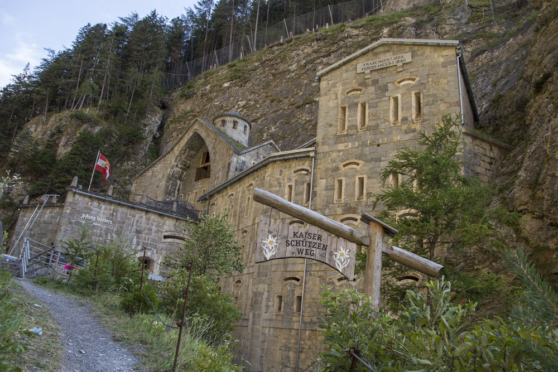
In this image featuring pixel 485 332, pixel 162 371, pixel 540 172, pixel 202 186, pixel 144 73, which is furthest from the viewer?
pixel 144 73

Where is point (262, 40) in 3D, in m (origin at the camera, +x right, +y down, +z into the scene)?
(-1.94, -17.13, 51.59)

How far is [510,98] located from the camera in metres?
19.1

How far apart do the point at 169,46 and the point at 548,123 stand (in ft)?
176

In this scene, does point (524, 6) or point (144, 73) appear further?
point (144, 73)

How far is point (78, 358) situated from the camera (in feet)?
24.8

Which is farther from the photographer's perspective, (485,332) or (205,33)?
(205,33)

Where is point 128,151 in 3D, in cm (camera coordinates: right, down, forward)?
(-1444, -327, 4194)

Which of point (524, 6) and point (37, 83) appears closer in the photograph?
point (524, 6)

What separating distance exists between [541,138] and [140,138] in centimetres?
3662

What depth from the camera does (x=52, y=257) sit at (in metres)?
17.9

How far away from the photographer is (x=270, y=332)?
1689 cm

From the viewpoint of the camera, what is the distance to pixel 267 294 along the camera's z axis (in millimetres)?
17531

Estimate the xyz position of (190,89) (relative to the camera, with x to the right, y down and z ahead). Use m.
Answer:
(-9.60, -10.48, 47.41)

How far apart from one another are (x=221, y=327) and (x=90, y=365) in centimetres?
644

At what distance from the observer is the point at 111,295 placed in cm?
1328

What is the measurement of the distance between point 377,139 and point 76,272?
12.7m

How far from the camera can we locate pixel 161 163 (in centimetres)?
3253

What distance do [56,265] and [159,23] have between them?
146 feet

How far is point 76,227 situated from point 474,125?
20182mm

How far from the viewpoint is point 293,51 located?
41.9 meters

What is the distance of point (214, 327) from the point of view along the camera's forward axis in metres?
13.3

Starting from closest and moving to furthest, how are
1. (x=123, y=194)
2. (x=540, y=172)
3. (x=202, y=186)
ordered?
(x=540, y=172), (x=202, y=186), (x=123, y=194)
